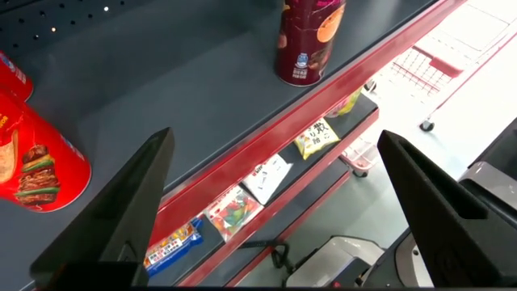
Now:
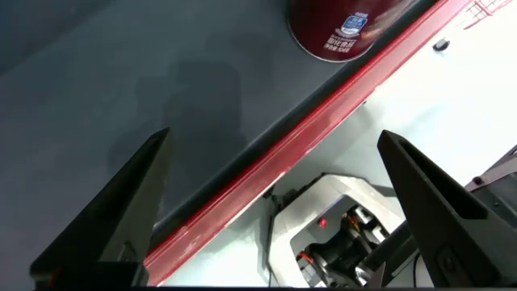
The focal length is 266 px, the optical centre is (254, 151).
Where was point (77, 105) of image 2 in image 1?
[159, 106]
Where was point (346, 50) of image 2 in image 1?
[304, 77]
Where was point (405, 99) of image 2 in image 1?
hidden
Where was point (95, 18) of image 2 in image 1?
[172, 69]
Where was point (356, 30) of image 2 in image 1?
[304, 63]
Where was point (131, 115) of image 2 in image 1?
[187, 111]
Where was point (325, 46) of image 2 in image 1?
[293, 75]
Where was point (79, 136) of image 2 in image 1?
[159, 120]
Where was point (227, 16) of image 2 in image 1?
[241, 67]
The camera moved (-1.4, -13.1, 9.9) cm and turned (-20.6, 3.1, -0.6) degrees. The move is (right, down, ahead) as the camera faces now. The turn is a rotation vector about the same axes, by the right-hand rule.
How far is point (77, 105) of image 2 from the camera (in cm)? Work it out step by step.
Match in image 1: (159, 106)
Lens distortion: small
Without the rotation = (159, 106) rotated by (20.6, -3.1, 0.6) degrees = (128, -8)
Shift in y = -8 - 105 = -113 px
Pixels from centre = -8 - 151 = -159 px
Depth = (focal length × move down - pixels from centre × move ahead) / shift = (266 × (-13.1) - (-159) × 9.9) / (-113) = (-3484.6 - (-1574.1)) / (-113) = -1910.5 / (-113) = 16.9 cm
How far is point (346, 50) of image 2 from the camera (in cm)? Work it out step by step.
Match in image 1: (304, 77)
Lens distortion: small
Without the rotation = (304, 77) rotated by (20.6, -3.1, 0.6) degrees = (299, -41)
Shift in y = -41 - 50 = -91 px
Pixels from centre = -41 - 151 = -192 px
Depth = (focal length × move down - pixels from centre × move ahead) / shift = (266 × (-13.1) - (-192) × 9.9) / (-91) = (-3484.6 - (-1900.8)) / (-91) = -1583.8 / (-91) = 17.4 cm
